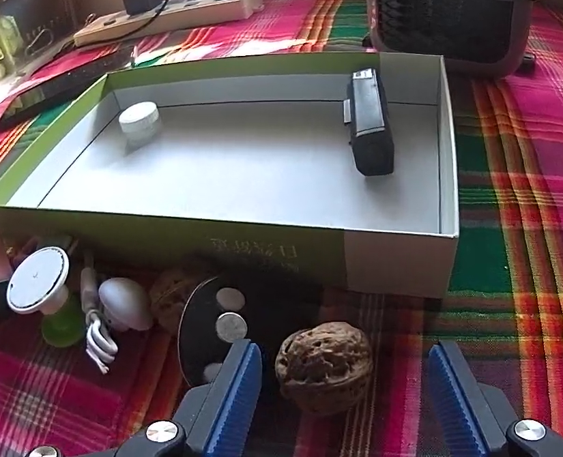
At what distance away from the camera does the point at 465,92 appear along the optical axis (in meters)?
0.251

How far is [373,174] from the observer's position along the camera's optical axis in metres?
0.203

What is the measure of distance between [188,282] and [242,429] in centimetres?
6.7

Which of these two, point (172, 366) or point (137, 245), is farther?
point (137, 245)

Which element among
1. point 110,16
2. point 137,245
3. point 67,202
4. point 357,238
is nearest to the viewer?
point 357,238

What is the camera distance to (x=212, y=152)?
240 mm

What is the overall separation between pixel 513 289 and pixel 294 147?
0.137 meters

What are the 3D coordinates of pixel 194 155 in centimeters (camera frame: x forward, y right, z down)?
(24.2, -5.2, -4.3)

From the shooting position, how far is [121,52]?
1.302 feet

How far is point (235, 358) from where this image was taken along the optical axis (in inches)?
4.16

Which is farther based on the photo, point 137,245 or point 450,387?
point 137,245

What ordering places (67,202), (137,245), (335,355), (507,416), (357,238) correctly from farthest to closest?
(67,202) > (137,245) > (357,238) > (335,355) > (507,416)

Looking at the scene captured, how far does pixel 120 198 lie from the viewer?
22.7cm

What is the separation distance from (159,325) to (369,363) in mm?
88

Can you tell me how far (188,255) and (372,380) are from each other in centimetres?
8.5

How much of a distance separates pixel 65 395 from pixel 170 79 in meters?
0.216

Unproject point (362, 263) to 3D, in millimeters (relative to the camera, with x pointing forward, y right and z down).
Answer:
(145, 28, 12)

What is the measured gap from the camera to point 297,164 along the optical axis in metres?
0.219

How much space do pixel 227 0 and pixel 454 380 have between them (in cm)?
45.2

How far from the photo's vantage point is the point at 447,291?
15.2 centimetres

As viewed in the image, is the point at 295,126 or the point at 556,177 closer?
the point at 556,177

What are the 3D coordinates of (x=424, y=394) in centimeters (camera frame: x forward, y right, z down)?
(12.7, 4.6, 5.6)

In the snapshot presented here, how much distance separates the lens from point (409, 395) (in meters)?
0.127
